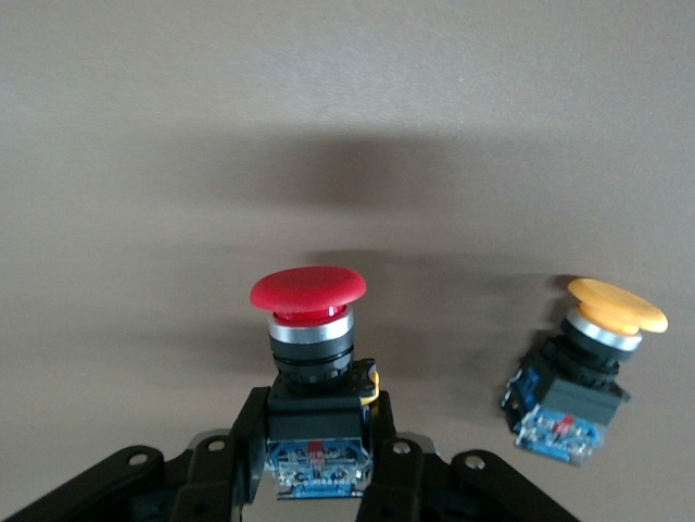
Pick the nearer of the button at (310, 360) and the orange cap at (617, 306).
the button
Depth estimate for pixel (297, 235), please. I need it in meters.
0.198 meters
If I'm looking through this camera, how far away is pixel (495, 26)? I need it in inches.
6.6 inches
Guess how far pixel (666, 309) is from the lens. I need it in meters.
0.198 meters
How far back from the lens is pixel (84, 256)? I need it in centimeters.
20.7 centimeters
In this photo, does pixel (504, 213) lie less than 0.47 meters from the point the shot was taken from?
yes
